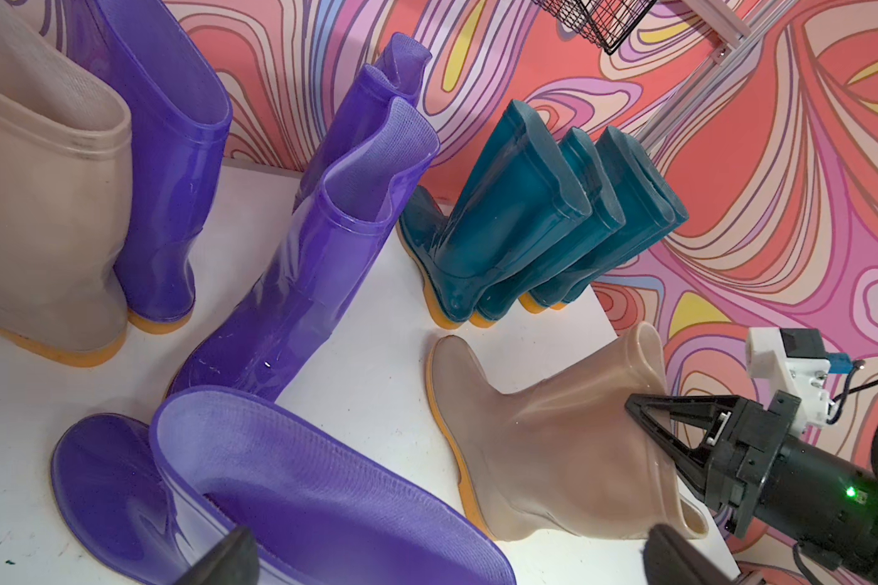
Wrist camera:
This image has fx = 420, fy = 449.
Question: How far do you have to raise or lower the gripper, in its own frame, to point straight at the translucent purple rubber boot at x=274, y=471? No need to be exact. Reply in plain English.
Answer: It's 8 centimetres down in the gripper's frame.

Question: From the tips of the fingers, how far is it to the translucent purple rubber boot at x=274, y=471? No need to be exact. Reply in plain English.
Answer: That's about 16 centimetres.

